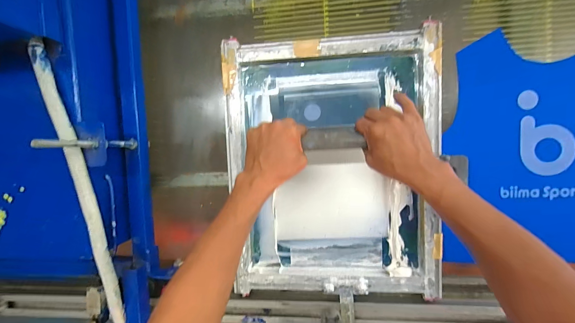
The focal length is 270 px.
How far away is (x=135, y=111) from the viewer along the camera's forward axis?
0.494 metres

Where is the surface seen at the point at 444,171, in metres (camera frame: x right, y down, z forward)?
(0.204, 0.013, 0.351)

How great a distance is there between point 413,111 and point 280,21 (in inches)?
12.23

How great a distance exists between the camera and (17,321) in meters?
1.783

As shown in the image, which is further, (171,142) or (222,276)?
(171,142)

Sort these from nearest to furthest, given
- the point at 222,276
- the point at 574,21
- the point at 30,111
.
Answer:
the point at 222,276 → the point at 574,21 → the point at 30,111

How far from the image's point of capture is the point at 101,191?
0.448m

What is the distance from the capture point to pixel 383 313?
551mm

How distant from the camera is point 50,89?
40.3 cm

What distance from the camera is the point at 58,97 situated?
0.412 metres

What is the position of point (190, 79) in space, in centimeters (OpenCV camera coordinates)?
(-20.3, -17.2, 56.8)

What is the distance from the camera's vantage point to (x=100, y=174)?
0.449 meters

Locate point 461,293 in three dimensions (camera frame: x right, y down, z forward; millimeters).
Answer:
(338, 257, 525)

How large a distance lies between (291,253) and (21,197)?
543 millimetres

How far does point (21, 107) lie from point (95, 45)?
0.672 ft

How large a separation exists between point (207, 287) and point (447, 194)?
1.050ft

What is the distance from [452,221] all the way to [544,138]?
0.320m

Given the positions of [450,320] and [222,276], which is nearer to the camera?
[222,276]

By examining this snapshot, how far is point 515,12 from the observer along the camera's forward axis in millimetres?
498

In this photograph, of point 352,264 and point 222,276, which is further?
point 352,264

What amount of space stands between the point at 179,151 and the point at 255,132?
9.79 inches

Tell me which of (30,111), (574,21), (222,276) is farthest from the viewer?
(30,111)

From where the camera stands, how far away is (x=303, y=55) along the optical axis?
1.634 ft
